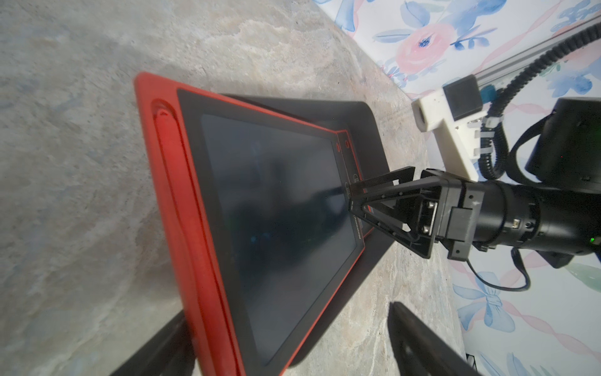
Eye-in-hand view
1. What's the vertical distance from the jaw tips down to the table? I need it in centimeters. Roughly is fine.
9 cm
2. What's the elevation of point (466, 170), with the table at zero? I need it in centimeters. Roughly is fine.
14 cm
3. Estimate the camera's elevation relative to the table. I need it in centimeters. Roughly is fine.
17 cm
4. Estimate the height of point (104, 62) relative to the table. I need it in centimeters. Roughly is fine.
0 cm
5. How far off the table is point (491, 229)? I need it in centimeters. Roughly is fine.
14 cm
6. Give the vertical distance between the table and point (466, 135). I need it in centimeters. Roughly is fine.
14 cm
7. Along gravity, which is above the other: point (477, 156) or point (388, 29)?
point (477, 156)
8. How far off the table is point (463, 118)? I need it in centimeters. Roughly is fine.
14 cm
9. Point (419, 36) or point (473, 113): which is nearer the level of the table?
point (419, 36)
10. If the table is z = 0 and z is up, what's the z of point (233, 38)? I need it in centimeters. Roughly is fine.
0 cm
